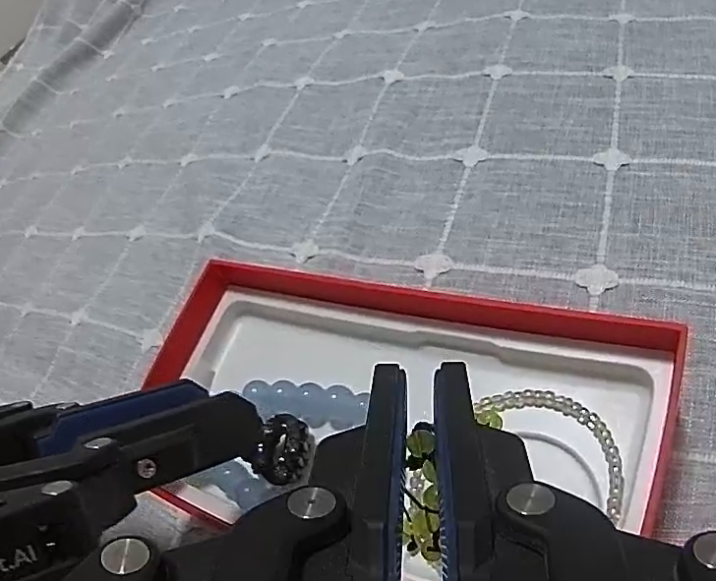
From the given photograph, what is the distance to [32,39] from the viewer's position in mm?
788

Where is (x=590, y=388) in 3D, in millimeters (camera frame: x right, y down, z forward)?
(67, 30, 166)

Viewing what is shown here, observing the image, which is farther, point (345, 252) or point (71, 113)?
point (71, 113)

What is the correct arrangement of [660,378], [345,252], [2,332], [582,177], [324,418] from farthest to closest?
[2,332], [345,252], [582,177], [324,418], [660,378]

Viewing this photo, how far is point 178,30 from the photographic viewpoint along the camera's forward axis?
612mm

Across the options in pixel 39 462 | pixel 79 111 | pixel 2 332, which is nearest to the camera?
pixel 39 462

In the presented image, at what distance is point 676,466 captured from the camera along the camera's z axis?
0.179 meters

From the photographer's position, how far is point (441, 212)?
28.9cm

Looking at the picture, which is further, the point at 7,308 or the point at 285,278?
the point at 7,308

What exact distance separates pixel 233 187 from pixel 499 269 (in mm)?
190

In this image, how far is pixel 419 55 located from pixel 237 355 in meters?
0.250

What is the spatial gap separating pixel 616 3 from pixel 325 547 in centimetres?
39.8

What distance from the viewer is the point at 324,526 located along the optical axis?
7.9 cm

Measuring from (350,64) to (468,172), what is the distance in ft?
0.536

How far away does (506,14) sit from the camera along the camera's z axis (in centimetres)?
38.0

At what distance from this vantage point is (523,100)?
31.6 centimetres

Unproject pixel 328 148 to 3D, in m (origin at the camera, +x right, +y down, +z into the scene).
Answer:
(-0.018, -0.084, 0.356)

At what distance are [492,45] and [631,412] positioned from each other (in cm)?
28.0

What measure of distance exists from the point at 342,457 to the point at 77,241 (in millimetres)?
381

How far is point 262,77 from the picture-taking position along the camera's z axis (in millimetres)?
451

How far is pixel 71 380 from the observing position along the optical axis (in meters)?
0.322

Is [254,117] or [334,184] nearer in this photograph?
[334,184]

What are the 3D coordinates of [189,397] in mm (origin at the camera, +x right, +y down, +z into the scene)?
(-52, 33, 180)
